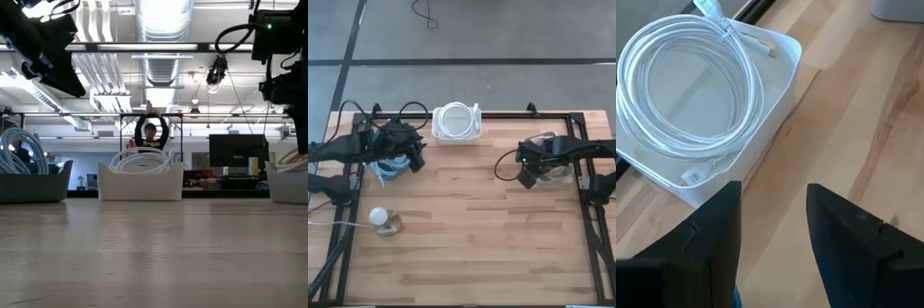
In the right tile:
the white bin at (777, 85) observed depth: 33.9cm
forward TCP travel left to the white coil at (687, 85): 29.2cm
